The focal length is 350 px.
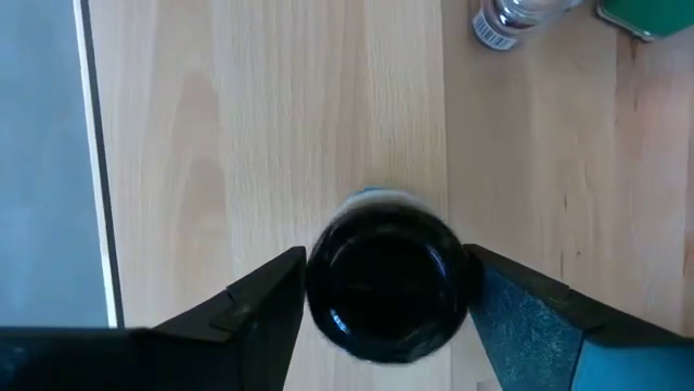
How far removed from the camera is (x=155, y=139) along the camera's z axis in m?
0.198

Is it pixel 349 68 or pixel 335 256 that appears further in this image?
pixel 349 68

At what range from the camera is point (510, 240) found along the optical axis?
0.231 metres

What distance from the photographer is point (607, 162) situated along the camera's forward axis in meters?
0.221

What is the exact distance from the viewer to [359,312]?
9.1 centimetres

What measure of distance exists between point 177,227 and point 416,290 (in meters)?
0.162

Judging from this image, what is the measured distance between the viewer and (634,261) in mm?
226

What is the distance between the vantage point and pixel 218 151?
0.196 m

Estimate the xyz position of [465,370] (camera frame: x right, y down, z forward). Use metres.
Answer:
(0.081, 0.120, 0.242)

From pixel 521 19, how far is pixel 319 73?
0.353 feet

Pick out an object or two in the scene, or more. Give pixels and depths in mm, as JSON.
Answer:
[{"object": "black-capped spice jar", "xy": [392, 284], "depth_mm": 90}]

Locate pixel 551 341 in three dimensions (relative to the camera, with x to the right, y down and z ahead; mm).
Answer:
(38, 27, 65)

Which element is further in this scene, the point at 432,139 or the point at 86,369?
the point at 432,139

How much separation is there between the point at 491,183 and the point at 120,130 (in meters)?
0.227

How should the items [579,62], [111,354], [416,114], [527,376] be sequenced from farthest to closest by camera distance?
[579,62] → [416,114] → [527,376] → [111,354]

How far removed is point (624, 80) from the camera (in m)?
0.216

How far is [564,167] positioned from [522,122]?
4.0 centimetres

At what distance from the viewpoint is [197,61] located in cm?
19.2
